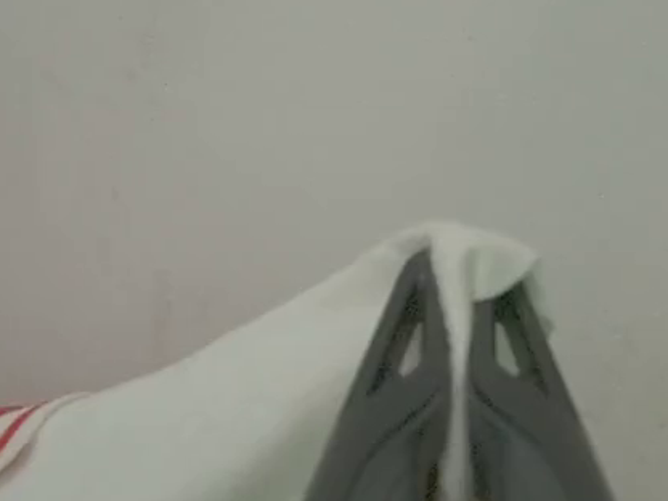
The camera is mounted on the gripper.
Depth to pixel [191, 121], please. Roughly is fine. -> It's 34 cm away.
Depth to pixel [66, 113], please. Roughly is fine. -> It's 35 cm away.
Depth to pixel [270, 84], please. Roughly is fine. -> It's 33 cm away.
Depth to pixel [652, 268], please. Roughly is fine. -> It's 31 cm away.
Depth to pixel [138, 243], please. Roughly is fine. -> It's 36 cm away.
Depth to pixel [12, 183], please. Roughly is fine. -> It's 37 cm away.
